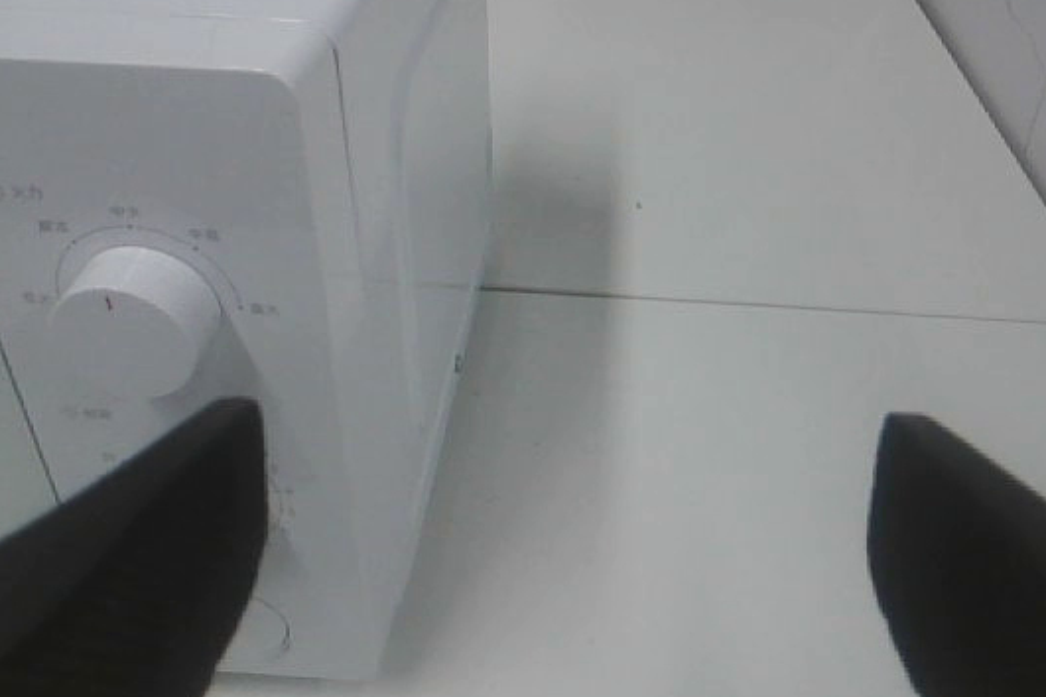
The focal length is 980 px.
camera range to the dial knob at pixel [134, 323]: 24.6 cm.
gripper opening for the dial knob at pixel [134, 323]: 3.5 cm.
